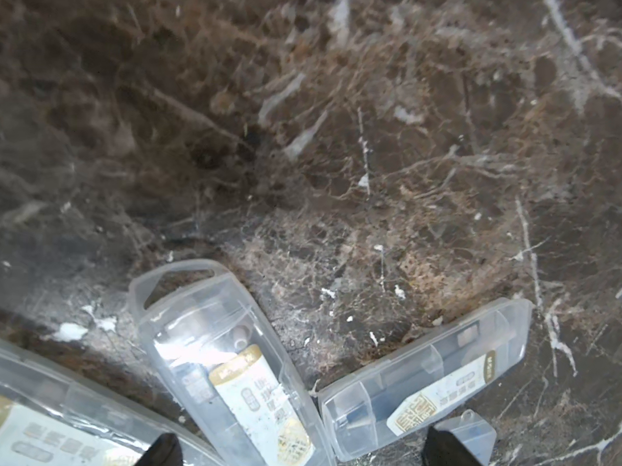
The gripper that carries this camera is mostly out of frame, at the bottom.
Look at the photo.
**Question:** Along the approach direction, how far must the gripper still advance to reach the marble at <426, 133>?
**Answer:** Something like 10.0cm.

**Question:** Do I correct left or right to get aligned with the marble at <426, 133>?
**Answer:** I'd say right.

